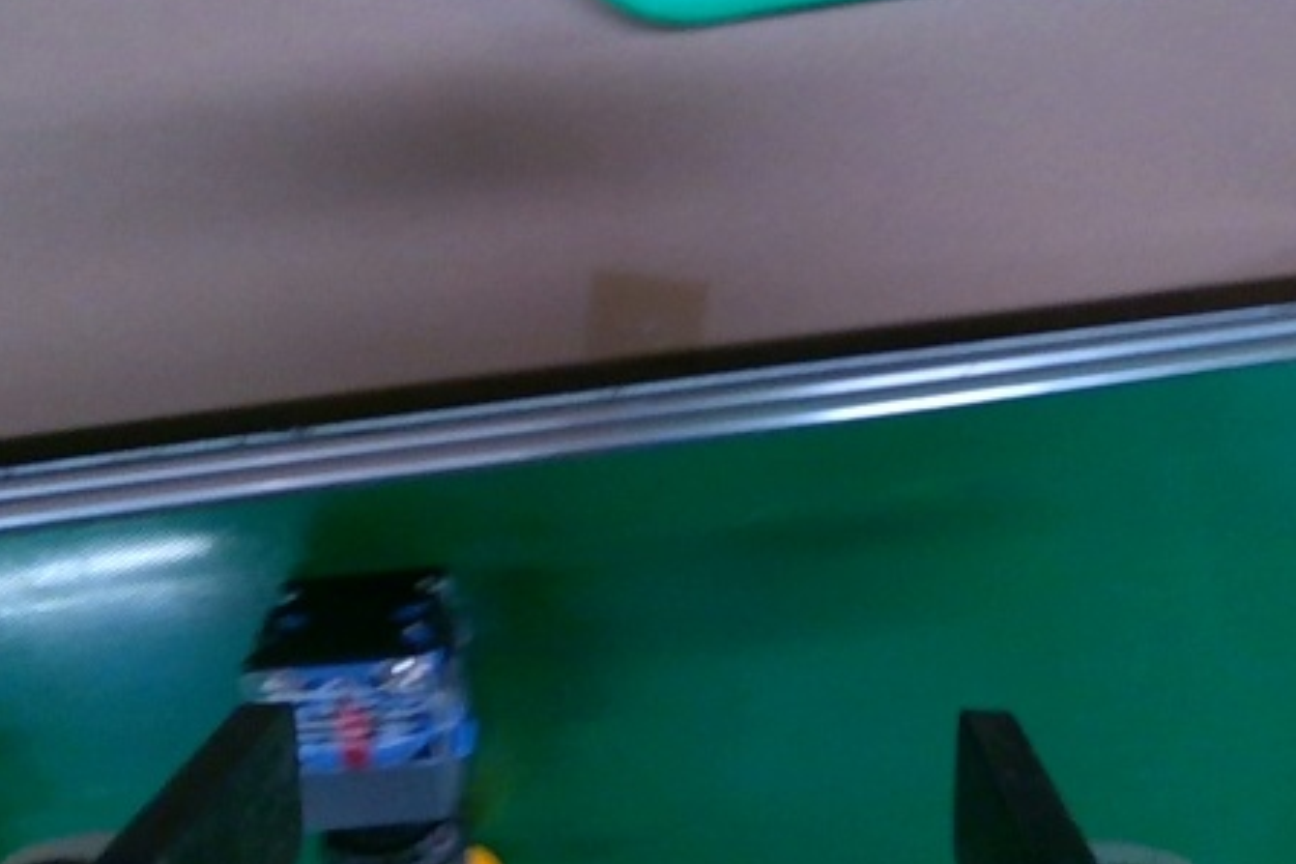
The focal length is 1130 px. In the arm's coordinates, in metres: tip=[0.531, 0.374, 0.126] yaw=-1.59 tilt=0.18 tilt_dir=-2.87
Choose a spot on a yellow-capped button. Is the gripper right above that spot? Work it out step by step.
Yellow-capped button: pixel (384, 781)
Going straight down, the gripper lands at: (637, 541)
Error right in the image ~ -0.048 m
Error up in the image ~ -0.035 m
Image right, in the arm's axes = (cos(yaw), sin(yaw)) = (cos(-1.59), sin(-1.59)) = (-0.019, -1.000)
Image up, in the arm's axes = (-sin(yaw), cos(yaw)) = (1.000, -0.019)
Move = error right * image right + error up * image up = -0.048 * (-0.019, -1.000) + (-0.035) * (1.000, -0.019) = (-0.034, 0.049) m
New position = tip + move = (0.531, 0.374) + (-0.034, 0.049) = (0.497, 0.423) m
Distance to move = sqrt((-0.034)**2 + 0.049**2) = 0.060 m
Lined up (within 0.02 m)? 0.060 >= 0.02, so no
